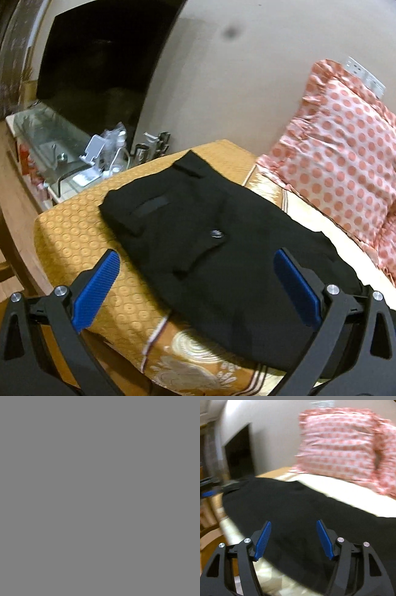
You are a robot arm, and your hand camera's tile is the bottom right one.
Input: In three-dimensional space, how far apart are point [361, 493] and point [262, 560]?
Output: 37.5 cm
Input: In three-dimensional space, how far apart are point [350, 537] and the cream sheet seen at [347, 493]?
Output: 19.4 cm
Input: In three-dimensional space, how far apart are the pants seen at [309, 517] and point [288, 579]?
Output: 14.3 cm
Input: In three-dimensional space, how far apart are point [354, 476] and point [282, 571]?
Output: 44.7 cm
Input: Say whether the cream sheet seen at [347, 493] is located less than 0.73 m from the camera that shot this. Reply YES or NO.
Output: YES
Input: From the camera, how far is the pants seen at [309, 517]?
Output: 21.5 cm
